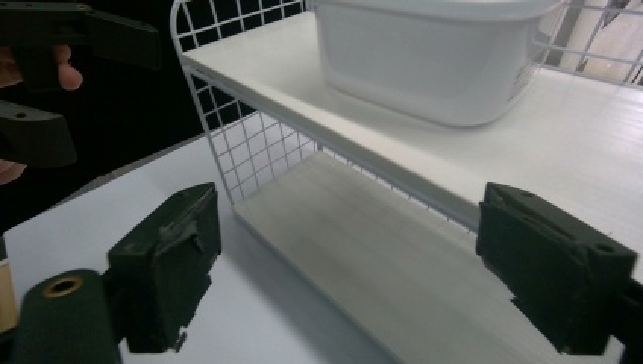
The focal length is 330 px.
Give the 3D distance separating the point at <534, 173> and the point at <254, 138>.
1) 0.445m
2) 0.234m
1
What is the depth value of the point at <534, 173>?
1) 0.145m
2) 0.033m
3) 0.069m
1
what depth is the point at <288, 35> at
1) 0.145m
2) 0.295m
2
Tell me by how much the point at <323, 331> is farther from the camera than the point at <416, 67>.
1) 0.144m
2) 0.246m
1
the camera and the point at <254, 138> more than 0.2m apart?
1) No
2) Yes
2
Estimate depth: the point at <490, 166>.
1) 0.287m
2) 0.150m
2
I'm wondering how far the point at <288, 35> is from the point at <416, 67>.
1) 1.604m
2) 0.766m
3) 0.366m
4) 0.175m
4
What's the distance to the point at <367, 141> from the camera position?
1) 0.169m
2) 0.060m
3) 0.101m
1
